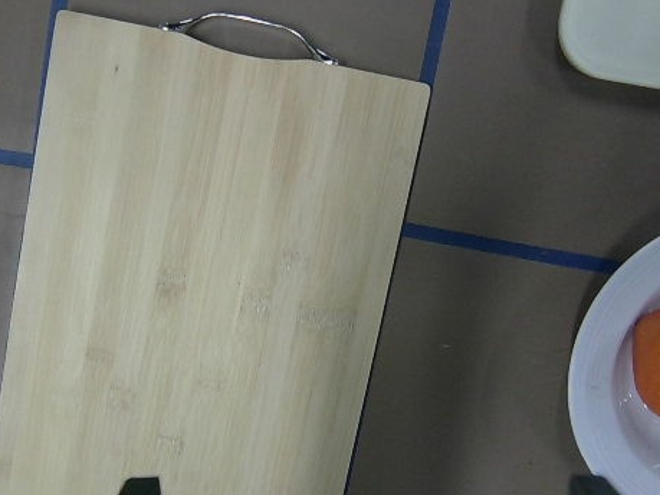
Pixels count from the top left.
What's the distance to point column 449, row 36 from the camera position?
43.4 centimeters

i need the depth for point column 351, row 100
43.4 centimeters

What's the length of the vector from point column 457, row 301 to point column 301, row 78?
18.3 centimeters

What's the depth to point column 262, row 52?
43.2 centimeters

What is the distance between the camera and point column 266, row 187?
43.9 centimeters

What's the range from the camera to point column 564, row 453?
47.6 centimeters

